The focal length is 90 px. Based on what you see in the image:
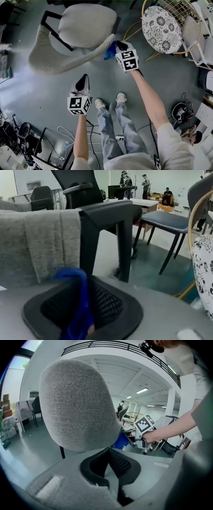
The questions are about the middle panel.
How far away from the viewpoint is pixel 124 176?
257.5 cm

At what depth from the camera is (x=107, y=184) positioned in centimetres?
362.8

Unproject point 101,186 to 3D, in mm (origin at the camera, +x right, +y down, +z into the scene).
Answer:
(-110, -2960, 3424)

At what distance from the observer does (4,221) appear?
0.049 m

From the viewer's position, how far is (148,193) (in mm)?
4311

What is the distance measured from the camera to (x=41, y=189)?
1.100m

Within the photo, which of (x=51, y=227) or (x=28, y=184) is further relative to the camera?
(x=28, y=184)

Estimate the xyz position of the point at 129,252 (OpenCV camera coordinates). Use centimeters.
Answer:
(5.1, -0.5, 22.1)

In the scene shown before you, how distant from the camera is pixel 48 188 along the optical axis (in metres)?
1.180

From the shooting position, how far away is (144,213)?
100.6 centimetres

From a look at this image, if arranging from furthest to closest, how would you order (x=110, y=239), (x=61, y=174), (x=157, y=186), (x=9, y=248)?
(x=157, y=186) > (x=61, y=174) > (x=110, y=239) > (x=9, y=248)

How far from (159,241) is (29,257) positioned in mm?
1396

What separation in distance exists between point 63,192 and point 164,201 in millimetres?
5508

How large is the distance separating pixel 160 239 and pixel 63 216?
1.435 metres

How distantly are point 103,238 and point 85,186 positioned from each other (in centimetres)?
26.9

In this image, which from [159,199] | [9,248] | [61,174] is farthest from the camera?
[159,199]

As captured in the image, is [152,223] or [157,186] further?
[157,186]

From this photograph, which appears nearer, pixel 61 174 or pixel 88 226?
pixel 88 226

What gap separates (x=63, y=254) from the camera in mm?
92

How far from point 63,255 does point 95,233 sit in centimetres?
4.7

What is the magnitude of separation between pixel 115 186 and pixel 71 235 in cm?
425.1

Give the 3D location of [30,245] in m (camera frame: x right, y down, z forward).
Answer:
(-0.068, -0.005, 0.070)

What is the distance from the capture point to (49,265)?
0.090 metres
